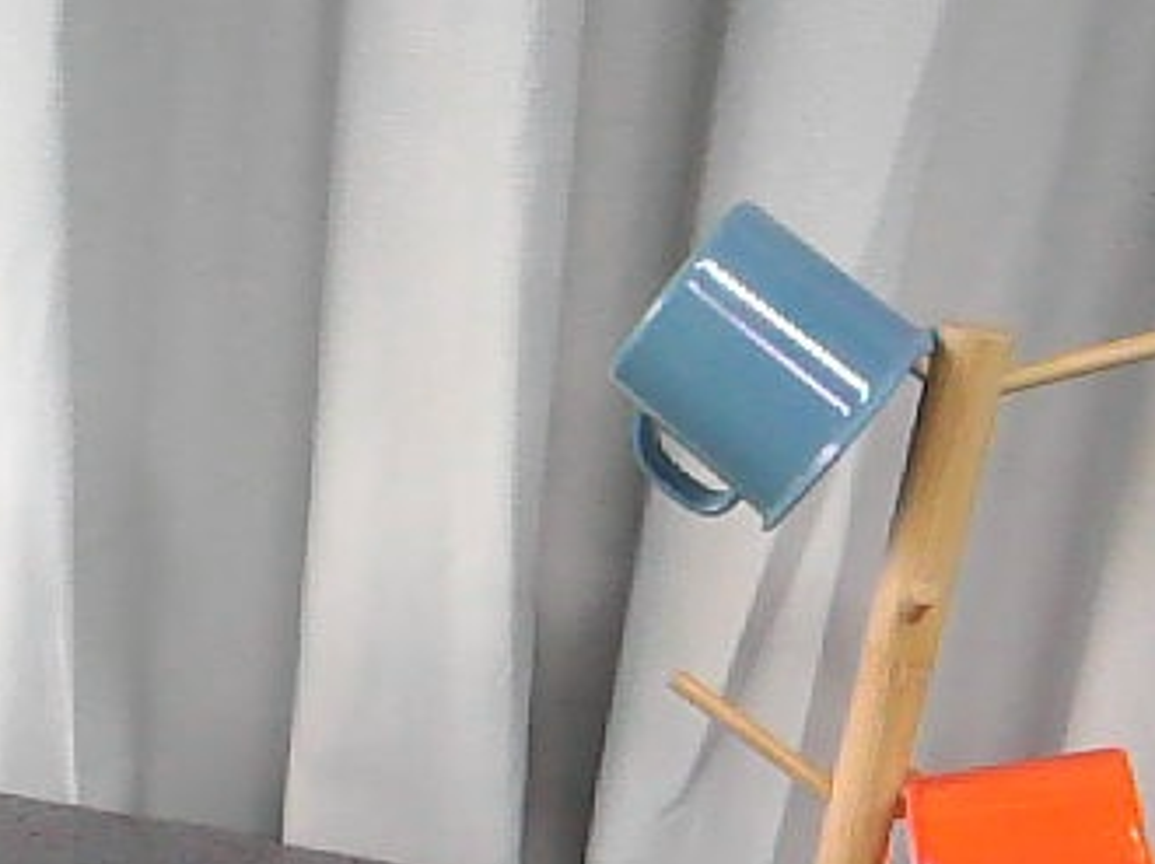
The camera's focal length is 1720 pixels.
Prompt: How far is the cup at (764, 355) from me, looking through this camera in centimeters? Tell me briefly.
Response: Somewhere near 47.1 cm.

Prompt: Looking at the picture, what's the actual width of the cup at (764, 355) in centimeters? Tell me briefly.
Response: 6.7 cm

